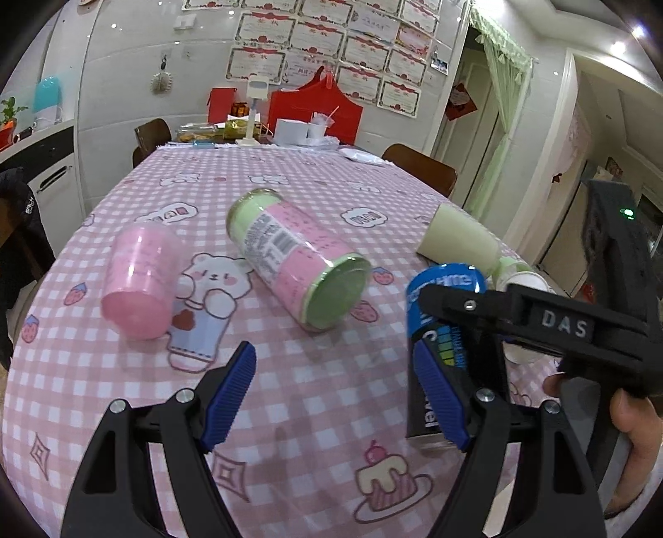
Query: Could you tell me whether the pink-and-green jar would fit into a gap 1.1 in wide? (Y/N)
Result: N
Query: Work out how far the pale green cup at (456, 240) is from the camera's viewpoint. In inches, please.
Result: 11 in
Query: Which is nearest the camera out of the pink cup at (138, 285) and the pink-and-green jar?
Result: the pink cup
